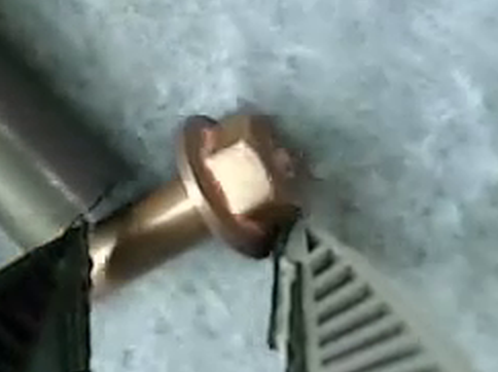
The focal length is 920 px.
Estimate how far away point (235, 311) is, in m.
0.137
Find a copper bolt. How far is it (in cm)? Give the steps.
Position in the image: (231, 192)
Edges: (113, 213), (299, 170)
Apparent size = √((299 - 113)² + (213 - 170)²) = 191 px
Physical size ≈ 2.7 cm
Distance from the camera = focal length · physical size / apparent size = 920 · 2.7 / 191 = 13.0 cm
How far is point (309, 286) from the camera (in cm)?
11.6
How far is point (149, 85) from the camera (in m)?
0.129
